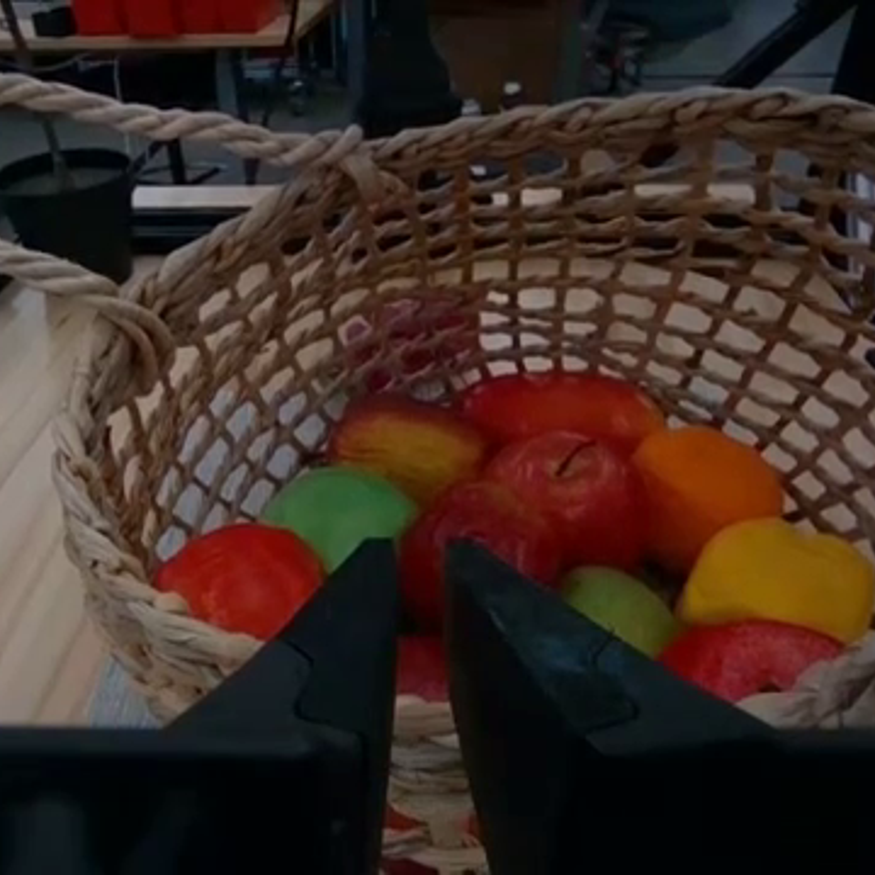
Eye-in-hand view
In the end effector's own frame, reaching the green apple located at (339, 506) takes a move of 19 mm left, 80 mm down and 204 mm forward.
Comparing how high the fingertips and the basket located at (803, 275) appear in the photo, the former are lower.
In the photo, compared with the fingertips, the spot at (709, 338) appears higher.
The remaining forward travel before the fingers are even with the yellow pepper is 169 mm.
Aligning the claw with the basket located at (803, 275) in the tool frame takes 163 mm right and 14 mm up.
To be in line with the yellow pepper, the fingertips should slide 149 mm right.
